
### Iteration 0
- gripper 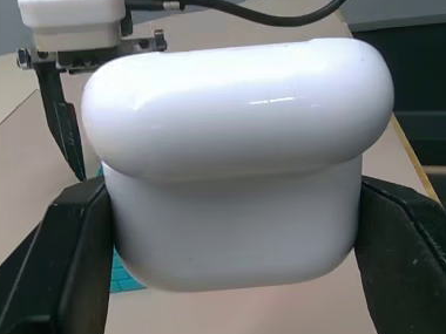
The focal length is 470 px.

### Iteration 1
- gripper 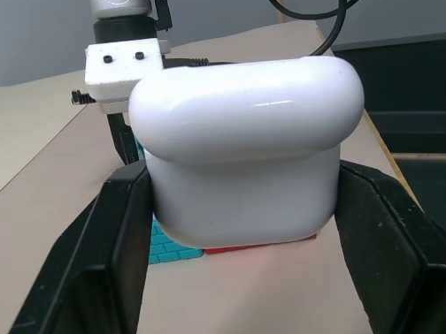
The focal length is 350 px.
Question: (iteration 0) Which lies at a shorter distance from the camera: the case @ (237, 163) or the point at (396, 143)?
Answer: the case @ (237, 163)

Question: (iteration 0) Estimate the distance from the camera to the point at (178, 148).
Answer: 7.2 centimeters

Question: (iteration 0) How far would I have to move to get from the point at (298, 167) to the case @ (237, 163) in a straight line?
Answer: 1.1 centimeters

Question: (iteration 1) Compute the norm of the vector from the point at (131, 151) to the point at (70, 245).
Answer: 23.0 centimeters

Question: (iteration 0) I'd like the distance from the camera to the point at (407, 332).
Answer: 7.5 centimeters

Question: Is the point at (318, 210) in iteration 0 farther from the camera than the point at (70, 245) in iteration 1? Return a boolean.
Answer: true

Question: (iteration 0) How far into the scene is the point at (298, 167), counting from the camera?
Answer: 7.9 centimeters

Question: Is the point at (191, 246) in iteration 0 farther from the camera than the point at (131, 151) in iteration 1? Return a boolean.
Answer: false

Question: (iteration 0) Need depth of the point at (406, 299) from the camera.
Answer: 7.5 centimeters

